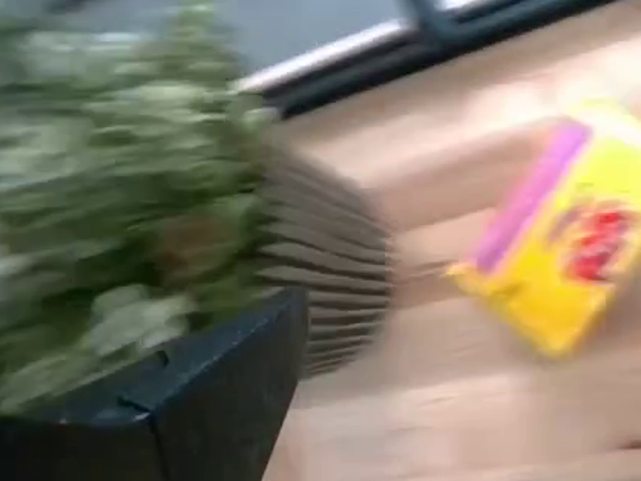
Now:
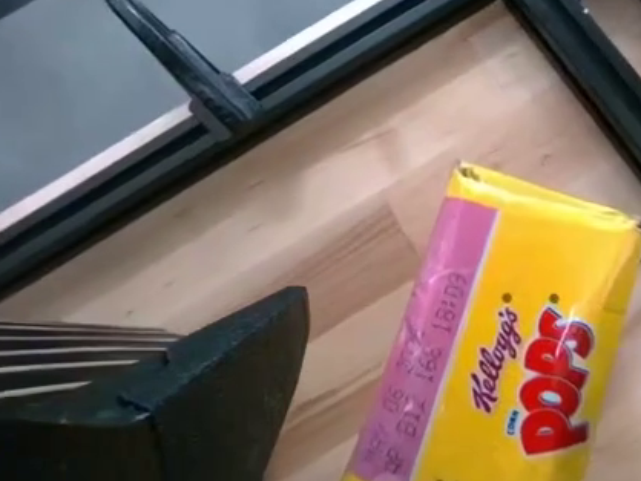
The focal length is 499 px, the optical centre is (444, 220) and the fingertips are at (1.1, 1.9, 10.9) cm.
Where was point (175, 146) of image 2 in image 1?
[387, 48]
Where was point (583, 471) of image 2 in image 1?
[597, 300]
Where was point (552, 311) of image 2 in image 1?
[618, 200]
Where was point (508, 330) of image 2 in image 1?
[582, 203]
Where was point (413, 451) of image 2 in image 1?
[499, 257]
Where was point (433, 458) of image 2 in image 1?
[509, 264]
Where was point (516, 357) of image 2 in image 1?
[580, 221]
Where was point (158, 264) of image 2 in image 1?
[352, 136]
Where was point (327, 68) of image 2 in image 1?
[519, 9]
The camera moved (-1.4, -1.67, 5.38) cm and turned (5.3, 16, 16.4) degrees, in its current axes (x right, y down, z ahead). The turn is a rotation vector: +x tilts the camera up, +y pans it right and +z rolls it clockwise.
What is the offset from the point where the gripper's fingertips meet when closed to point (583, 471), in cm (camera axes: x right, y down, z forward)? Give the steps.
Same point in image 1: (597, 300)
Lens distortion: small
With the camera's turn undone = (597, 300) rotated by (-5.3, -16, -16.4) degrees = (478, 317)
Shift in y = 317 - 471 = -154 px
Pixels from centre = 317 - 220 = 97 px
Depth = (focal length * move down - pixels from centre * move ahead) / shift = (499 * (-1.67) - 97 * 5.38) / (-154) = (-833.33 - 521.86) / (-154) = -1355.19 / (-154) = 8.8 cm
Right of the camera = (x - centre x) * depth / focal length = (583 - 444) * 8.8 / 499 = 2.5 cm
Down from the camera = (y - centre y) * depth / focal length = (471 - 220) * 8.8 / 499 = 4.4 cm
Offset = (right, down, depth) - fingertips = (2.5, 4.4, 8.8) - (1.1, 1.9, 10.9) = (1.4, 2.5, -2.1) cm
Between the fingers? maybe
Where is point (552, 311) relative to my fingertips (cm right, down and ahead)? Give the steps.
Same point in image 1: (618, 200)
Lens distortion: small
With the camera's turn undone = (618, 200) rotated by (-5.3, -16, -16.4) degrees = (468, 219)
Shift in y = 219 - 311 = -92 px
Pixels from centre = 219 - 220 = -1 px
Depth = (focal length * move down - pixels from centre * move ahead) / shift = (499 * (-1.67) - (-1) * 5.38) / (-92) = (-833.33 - (-5.38)) / (-92) = -827.95 / (-92) = 9.0 cm
Right of the camera = (x - centre x) * depth / focal length = (552 - 444) * 9.0 / 499 = 1.9 cm
Down from the camera = (y - centre y) * depth / focal length = (311 - 220) * 9.0 / 499 = 1.6 cm
Offset = (right, down, depth) - fingertips = (1.9, 1.6, 9.0) - (1.1, 1.9, 10.9) = (0.8, -0.3, -1.9) cm
Between the fingers? yes
